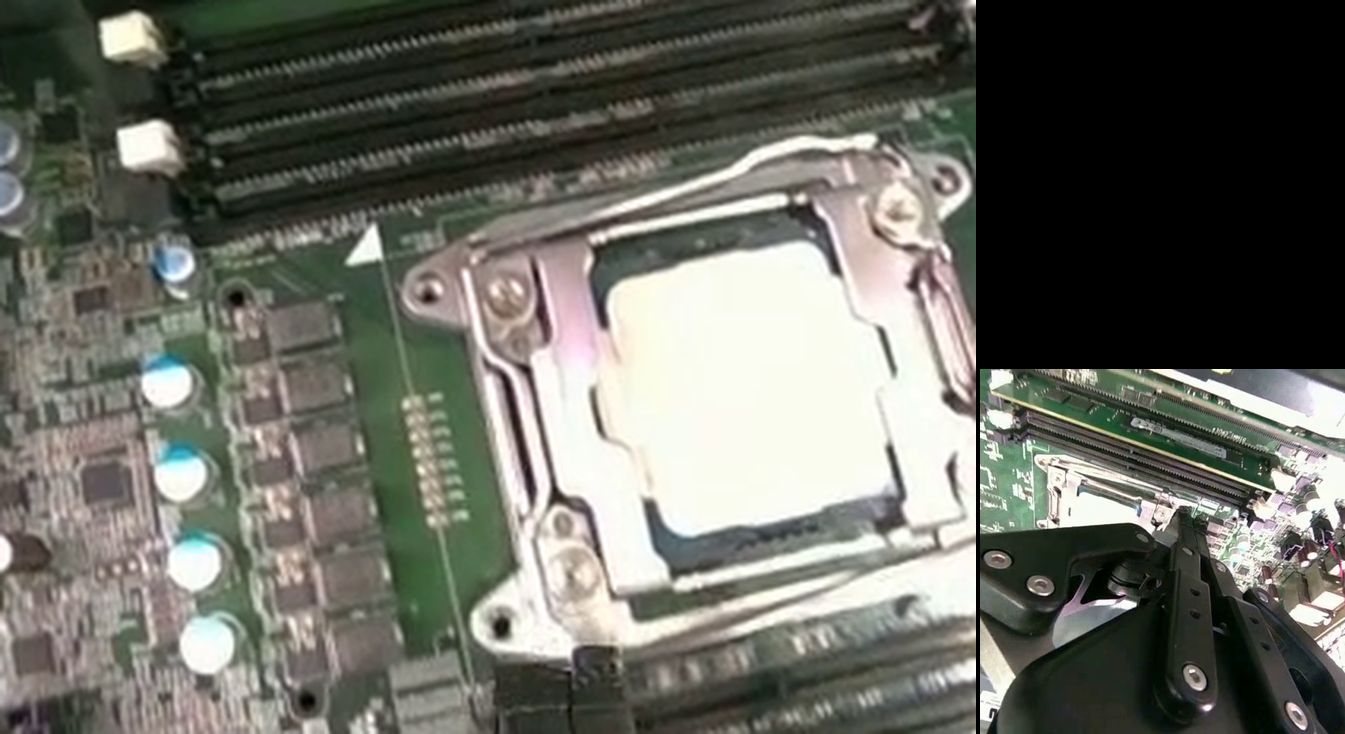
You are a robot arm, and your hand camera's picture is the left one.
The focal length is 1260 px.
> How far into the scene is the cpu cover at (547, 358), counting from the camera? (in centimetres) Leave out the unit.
20.8
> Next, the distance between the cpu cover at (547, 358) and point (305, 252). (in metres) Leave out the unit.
0.046
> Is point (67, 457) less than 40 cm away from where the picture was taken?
yes
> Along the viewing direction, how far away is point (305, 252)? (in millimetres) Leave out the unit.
216
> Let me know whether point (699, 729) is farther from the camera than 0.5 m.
no
